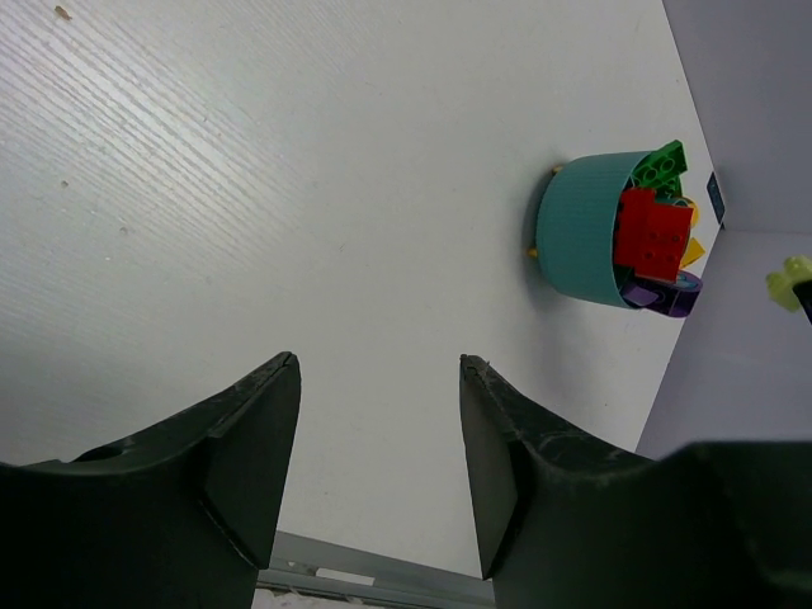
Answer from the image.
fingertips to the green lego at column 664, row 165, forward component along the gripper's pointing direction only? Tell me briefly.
That'd be 30.5 centimeters.
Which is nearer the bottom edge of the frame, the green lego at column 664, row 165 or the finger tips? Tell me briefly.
The finger tips are nearer the bottom of the frame than the green lego at column 664, row 165.
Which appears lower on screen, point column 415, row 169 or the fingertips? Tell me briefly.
The fingertips are lower in the photo.
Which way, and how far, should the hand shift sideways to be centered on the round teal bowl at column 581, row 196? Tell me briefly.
My estimate is 16.9 centimeters to the right.
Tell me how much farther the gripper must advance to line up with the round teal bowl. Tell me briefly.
Around 28.0 centimeters forward.
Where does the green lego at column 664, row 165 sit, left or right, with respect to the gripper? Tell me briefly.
Looks like right.
